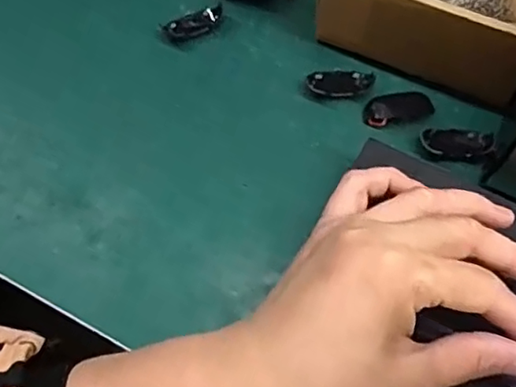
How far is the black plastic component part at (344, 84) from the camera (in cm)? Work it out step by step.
Opposite edges: (305, 84), (373, 84)
Real span: about 4.3 cm
Span in the image = 373 - 305 = 68 px
Focal length: about 590 px
Distance = focal length * real span / span in the image = 590 * 4.3 / 68 = 37.3 cm
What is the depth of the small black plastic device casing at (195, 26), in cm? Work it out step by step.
Opposite edges: (162, 33), (222, 12)
Real span: about 4.3 cm
Span in the image = sqrt((222 - 162)^2 + (33 - 12)^2) = 64 px
Distance = focal length * real span / span in the image = 590 * 4.3 / 64 = 39.6 cm
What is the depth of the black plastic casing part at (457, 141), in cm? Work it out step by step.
Opposite edges: (419, 140), (494, 145)
Real span: about 4.5 cm
Span in the image = sqrt((494 - 419)^2 + (145 - 140)^2) = 75 px
Distance = focal length * real span / span in the image = 590 * 4.5 / 75 = 35.4 cm
